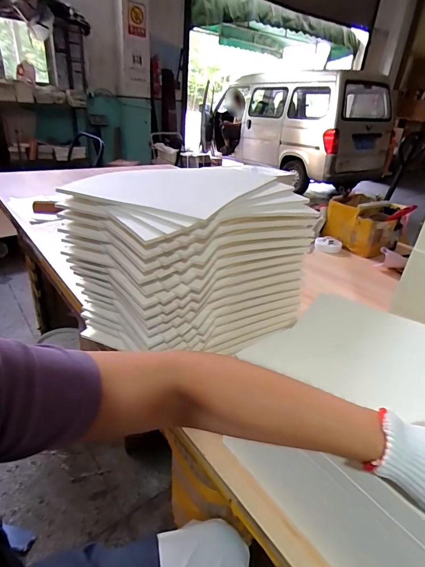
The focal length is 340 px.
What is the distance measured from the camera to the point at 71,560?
1.669 feet

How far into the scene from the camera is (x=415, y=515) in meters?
0.286

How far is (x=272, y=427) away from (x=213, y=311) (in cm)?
30.8

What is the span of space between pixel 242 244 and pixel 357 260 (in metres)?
0.801

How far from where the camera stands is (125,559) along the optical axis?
1.674 ft

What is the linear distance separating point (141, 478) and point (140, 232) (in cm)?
126.6

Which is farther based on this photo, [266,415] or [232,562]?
[232,562]

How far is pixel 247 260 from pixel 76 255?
11.74 inches

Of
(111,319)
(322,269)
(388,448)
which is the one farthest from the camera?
(322,269)

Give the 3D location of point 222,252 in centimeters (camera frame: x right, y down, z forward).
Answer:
(1.6, -5.0, 55.6)

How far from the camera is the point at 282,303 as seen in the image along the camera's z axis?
0.736 meters

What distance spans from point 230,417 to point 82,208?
0.402 metres

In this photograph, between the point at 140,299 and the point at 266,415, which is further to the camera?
the point at 140,299

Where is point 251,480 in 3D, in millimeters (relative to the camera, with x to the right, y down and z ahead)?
(54, 277, 482)

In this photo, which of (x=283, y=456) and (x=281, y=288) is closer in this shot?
(x=283, y=456)

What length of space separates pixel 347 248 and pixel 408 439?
1075 millimetres

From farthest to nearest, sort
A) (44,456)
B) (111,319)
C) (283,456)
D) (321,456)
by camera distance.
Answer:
(44,456) > (111,319) > (283,456) > (321,456)

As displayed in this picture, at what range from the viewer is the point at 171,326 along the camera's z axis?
550 mm

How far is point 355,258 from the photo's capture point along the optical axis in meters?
1.244

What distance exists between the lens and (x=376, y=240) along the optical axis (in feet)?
4.000

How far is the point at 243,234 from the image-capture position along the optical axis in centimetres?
57.0

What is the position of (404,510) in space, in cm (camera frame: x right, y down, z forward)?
(16.4, 19.3, 29.2)

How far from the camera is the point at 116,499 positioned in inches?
51.49
